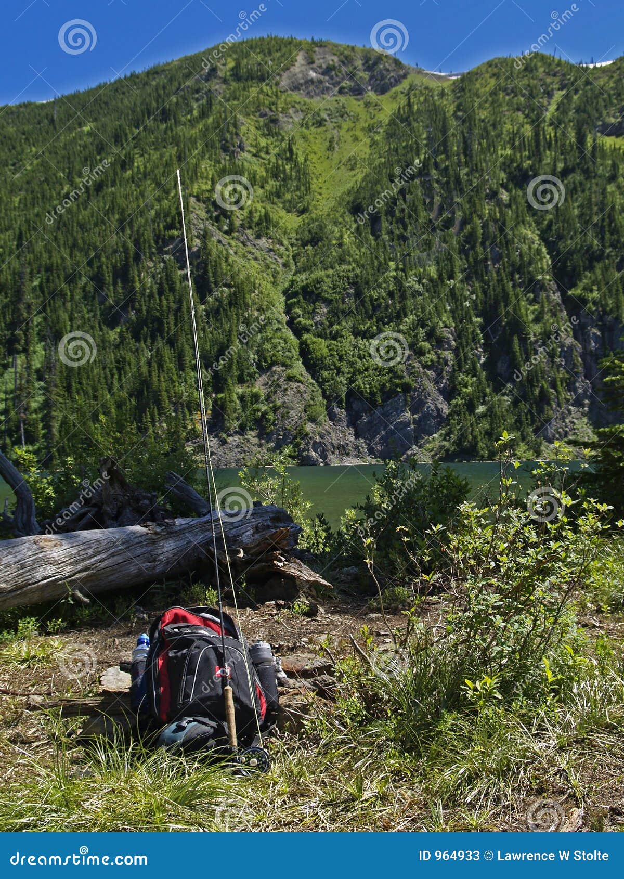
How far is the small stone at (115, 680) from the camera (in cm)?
411.3
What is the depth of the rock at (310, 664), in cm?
414.8
